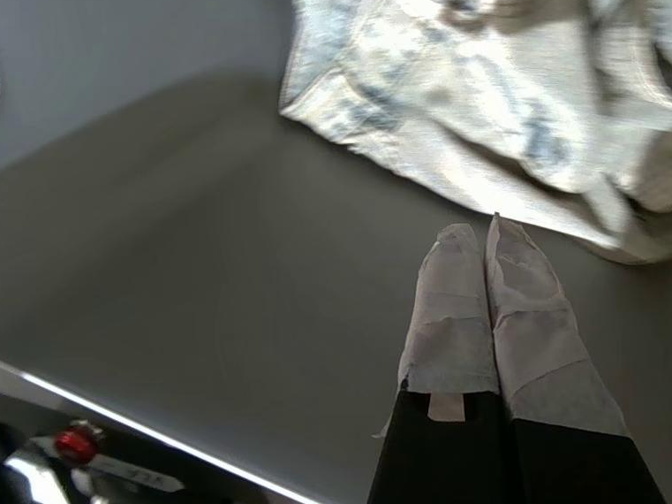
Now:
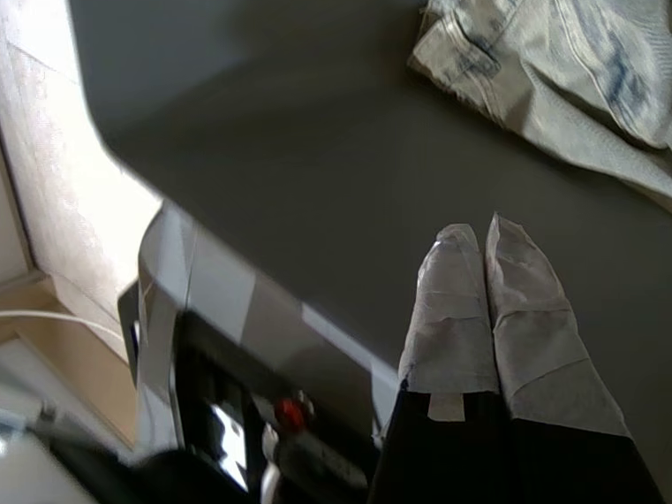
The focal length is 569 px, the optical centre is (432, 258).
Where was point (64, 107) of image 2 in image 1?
out of view
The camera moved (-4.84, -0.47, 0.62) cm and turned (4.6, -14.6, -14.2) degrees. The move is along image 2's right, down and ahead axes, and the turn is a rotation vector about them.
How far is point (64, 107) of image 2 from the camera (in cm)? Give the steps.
Same point in image 1: out of view, so can't triangulate
Depth ≈ 93.8 cm
